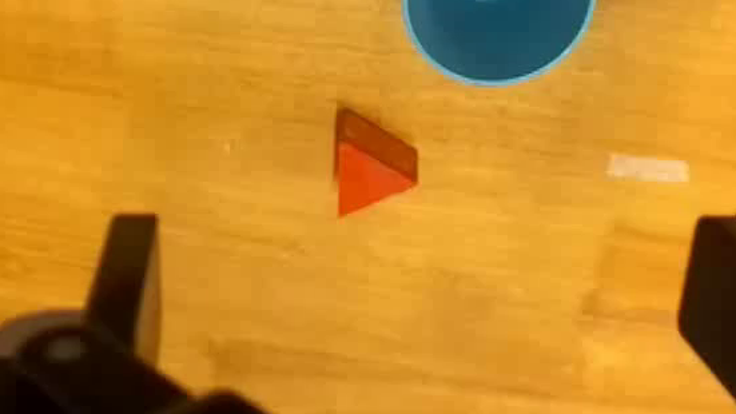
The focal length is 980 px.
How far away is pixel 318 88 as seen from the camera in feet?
1.742

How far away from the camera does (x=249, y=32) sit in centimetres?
51.8

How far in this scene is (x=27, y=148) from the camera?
1.844 ft

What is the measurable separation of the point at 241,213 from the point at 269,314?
0.072m

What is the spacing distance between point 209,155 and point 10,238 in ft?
0.481

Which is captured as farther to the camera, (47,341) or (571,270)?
(571,270)

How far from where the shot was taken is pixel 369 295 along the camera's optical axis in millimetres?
593

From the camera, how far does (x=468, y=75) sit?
453mm

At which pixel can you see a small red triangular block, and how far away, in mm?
(372,167), 509 mm

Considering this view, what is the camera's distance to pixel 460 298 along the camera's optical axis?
0.589 metres

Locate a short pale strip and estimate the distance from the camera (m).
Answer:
[647, 170], 0.543 m

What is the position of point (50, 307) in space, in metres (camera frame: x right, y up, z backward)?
(-0.204, -0.065, -0.613)

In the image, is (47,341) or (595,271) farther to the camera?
(595,271)

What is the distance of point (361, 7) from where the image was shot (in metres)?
0.509

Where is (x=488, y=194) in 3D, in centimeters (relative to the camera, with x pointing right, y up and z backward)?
(6.5, 0.7, -55.5)

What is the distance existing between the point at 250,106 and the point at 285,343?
16.2 centimetres

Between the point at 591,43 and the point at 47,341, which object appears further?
the point at 591,43

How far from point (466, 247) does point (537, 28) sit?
0.153m

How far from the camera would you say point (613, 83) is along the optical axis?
52.1 centimetres
